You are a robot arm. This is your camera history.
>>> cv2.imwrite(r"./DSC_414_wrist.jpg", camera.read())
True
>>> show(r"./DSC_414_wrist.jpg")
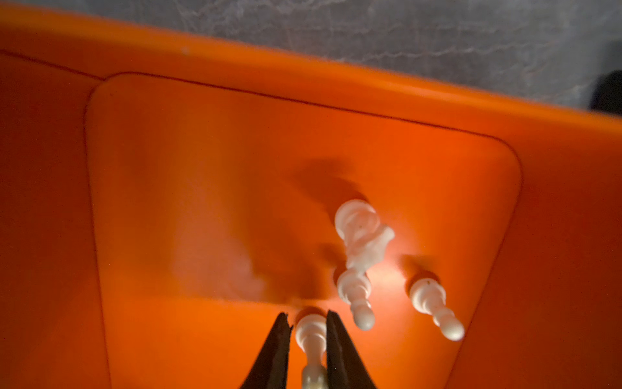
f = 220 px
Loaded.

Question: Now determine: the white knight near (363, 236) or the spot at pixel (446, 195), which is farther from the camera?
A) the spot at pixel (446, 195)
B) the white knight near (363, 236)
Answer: A) the spot at pixel (446, 195)

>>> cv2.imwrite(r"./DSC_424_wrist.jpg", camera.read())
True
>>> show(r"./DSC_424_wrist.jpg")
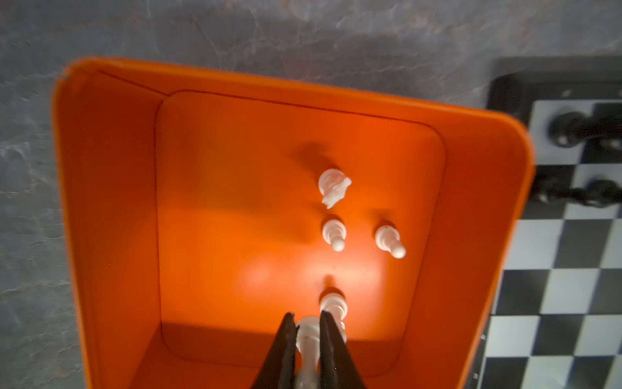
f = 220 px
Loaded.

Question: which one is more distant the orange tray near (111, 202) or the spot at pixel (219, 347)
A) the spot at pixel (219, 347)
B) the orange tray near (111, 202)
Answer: A) the spot at pixel (219, 347)

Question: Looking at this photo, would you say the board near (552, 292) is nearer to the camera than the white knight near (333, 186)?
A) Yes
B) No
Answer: B) No

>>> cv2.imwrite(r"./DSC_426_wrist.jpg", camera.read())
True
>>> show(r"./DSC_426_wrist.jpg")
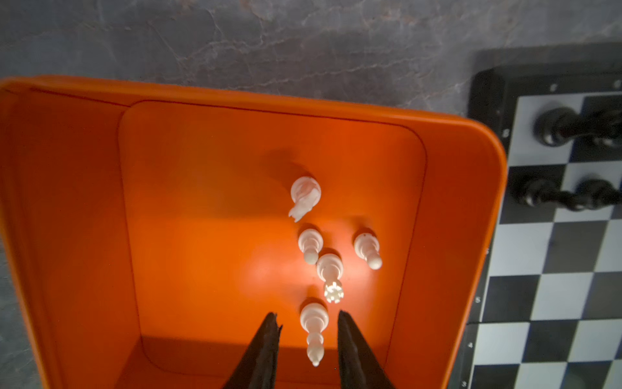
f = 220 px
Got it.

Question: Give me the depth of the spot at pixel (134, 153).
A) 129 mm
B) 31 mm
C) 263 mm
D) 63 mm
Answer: A) 129 mm

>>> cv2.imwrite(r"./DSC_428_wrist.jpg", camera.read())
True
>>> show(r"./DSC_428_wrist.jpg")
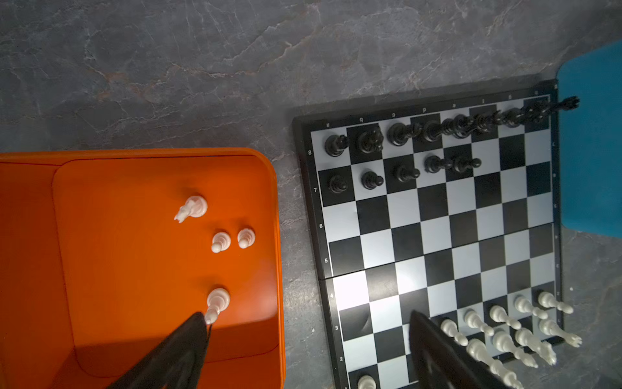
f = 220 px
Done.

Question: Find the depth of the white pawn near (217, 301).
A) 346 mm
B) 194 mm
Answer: B) 194 mm

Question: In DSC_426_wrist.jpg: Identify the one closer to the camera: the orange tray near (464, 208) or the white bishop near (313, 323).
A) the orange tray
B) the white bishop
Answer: A) the orange tray

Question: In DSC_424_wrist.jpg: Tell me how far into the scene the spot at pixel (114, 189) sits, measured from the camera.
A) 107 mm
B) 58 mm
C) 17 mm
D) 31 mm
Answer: A) 107 mm

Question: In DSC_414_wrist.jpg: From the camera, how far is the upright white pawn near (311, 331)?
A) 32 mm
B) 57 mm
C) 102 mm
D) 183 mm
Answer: C) 102 mm

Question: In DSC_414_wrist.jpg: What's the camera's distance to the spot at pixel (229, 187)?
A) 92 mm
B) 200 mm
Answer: A) 92 mm

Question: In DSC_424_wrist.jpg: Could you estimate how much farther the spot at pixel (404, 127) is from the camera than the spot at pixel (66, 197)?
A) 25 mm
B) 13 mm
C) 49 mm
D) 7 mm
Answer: C) 49 mm

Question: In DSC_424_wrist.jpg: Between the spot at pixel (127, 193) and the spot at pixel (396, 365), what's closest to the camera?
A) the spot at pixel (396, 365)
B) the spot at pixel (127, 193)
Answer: B) the spot at pixel (127, 193)

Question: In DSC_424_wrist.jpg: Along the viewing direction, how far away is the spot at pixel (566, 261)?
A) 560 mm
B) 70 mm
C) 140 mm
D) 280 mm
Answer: C) 140 mm

